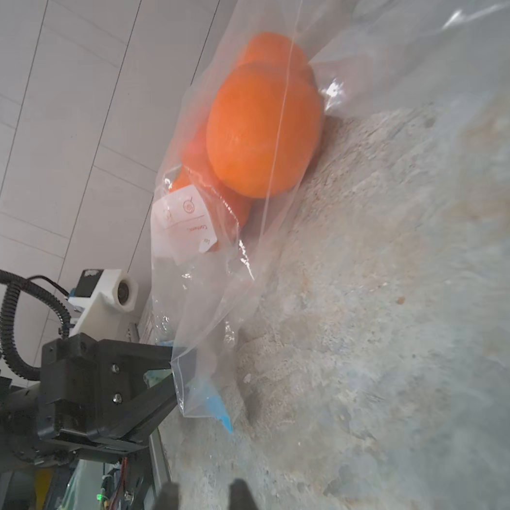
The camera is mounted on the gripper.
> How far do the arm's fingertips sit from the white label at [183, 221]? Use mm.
Approximately 199 mm.
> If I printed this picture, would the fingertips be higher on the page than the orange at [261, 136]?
No.
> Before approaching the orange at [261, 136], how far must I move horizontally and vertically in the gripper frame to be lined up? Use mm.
Right 33 mm, up 82 mm.
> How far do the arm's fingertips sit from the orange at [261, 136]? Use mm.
Approximately 195 mm.
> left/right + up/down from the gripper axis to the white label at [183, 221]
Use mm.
Left 21 mm, up 24 mm.
